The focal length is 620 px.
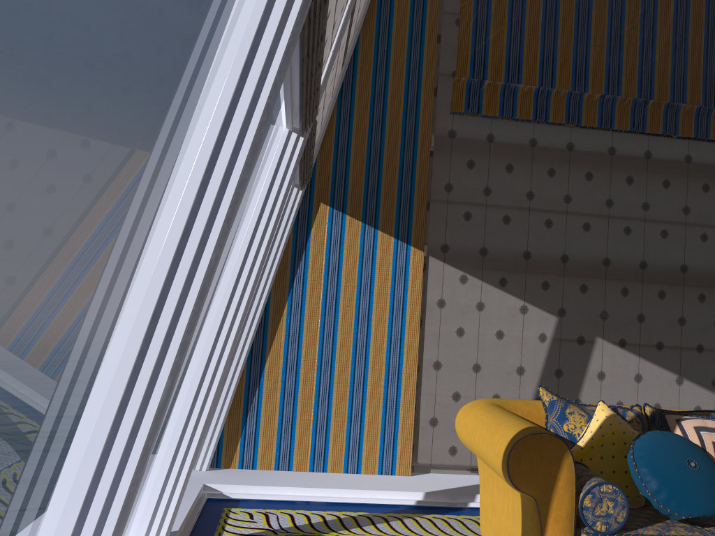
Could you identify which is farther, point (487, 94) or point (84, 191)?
point (84, 191)

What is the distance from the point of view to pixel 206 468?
4.37 meters

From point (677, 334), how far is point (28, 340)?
20329mm

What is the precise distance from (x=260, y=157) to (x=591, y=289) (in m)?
16.9

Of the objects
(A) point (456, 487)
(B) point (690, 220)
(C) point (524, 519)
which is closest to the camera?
(C) point (524, 519)

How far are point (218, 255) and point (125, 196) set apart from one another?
21.5 metres

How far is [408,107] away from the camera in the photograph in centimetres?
479

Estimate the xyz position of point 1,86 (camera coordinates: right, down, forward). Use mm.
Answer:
(-12240, -6226, 20534)

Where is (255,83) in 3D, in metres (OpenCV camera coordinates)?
(-0.30, -0.50, 1.62)

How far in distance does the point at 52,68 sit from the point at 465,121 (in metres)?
21.1

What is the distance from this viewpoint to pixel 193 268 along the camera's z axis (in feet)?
5.19

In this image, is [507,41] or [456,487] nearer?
[456,487]

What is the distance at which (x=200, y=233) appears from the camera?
1578 mm

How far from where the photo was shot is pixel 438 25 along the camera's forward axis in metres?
4.97

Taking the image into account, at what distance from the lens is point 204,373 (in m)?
3.02

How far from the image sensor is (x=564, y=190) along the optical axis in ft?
16.2

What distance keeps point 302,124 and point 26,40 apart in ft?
74.0

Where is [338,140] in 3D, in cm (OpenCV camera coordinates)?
(-25, -102, 471)

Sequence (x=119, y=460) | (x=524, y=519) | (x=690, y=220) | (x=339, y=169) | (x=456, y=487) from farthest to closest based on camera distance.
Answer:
(x=690, y=220)
(x=339, y=169)
(x=456, y=487)
(x=524, y=519)
(x=119, y=460)

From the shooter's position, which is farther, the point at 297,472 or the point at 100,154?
the point at 100,154

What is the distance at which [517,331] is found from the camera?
4.82 meters

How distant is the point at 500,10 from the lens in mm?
4789

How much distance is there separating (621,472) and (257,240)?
2102 mm
